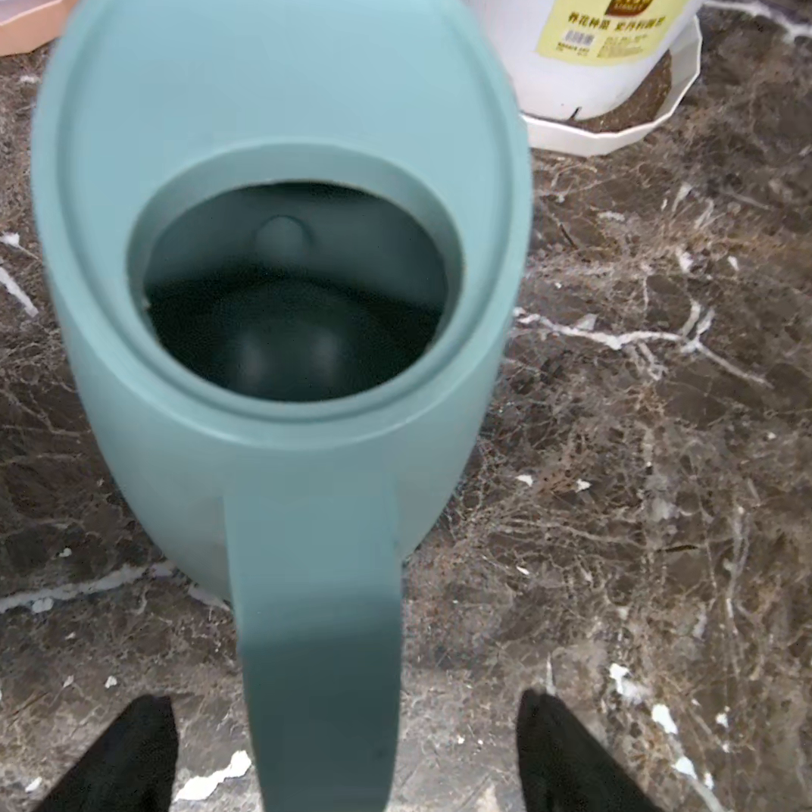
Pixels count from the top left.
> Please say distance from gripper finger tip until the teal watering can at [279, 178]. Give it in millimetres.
91mm, roughly.
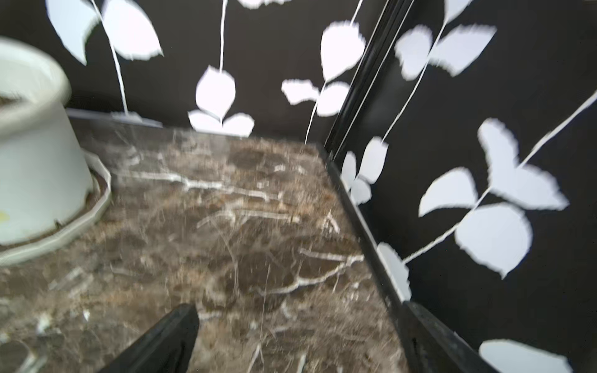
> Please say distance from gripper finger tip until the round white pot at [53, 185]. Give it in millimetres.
295mm, roughly.
